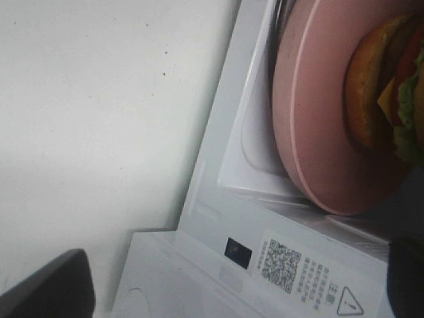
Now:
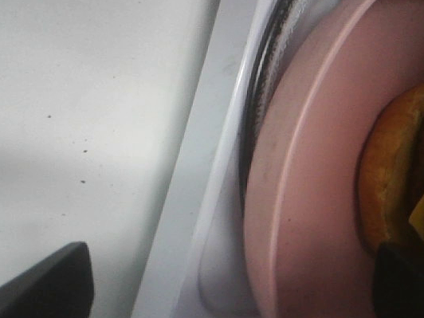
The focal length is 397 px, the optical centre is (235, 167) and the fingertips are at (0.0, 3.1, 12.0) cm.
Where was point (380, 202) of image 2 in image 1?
[359, 95]
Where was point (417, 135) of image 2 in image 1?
[384, 50]
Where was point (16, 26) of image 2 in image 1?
out of view
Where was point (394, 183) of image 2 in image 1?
[369, 82]
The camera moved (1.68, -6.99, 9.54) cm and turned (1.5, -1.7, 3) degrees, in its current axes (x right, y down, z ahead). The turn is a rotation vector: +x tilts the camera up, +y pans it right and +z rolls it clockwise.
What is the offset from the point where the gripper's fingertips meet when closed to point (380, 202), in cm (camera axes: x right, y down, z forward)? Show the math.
In image 1: (359, 95)
Lens distortion: small
Without the rotation = (359, 95) rotated by (-1.5, 1.7, -3) degrees = (368, 98)
Shift in y = 98 - 202 = -104 px
Pixels from centre = 98 - 167 = -69 px
Depth = (focal length * move down - pixels from centre * move ahead) / shift = (397 * (-6.99) - (-69) * 9.54) / (-104) = (-2775.03 - (-658.26)) / (-104) = -2116.77 / (-104) = 20.4 cm
Right of the camera = (x - centre x) * depth / focal length = (380 - 235) * 20.4 / 397 = 7.5 cm
Down from the camera = (y - centre y) * depth / focal length = (202 - 167) * 20.4 / 397 = 1.8 cm
From the fingertips = (right, down, depth) - fingertips = (7.5, 1.8, 20.4) - (0.0, 3.1, 12.0) = (7.5, -1.3, 8.4) cm
If I closed now, would that point be between the fingertips? no
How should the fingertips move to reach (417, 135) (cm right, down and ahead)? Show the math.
In image 1: (384, 50)
Lens distortion: small
Without the rotation = (384, 50) rotated by (-1.5, 1.7, -3) degrees = (390, 52)
Shift in y = 52 - 135 = -83 px
Pixels from centre = 52 - 167 = -115 px
Depth = (focal length * move down - pixels from centre * move ahead) / shift = (397 * (-6.99) - (-115) * 9.54) / (-83) = (-2775.03 - (-1097.1)) / (-83) = -1677.93 / (-83) = 20.2 cm
Right of the camera = (x - centre x) * depth / focal length = (417 - 235) * 20.2 / 397 = 9.3 cm
Down from the camera = (y - centre y) * depth / focal length = (135 - 167) * 20.2 / 397 = -1.6 cm
From the fingertips = (right, down, depth) - fingertips = (9.3, -1.6, 20.2) - (0.0, 3.1, 12.0) = (9.3, -4.7, 8.2) cm
If I closed now, would that point be between the fingertips? no
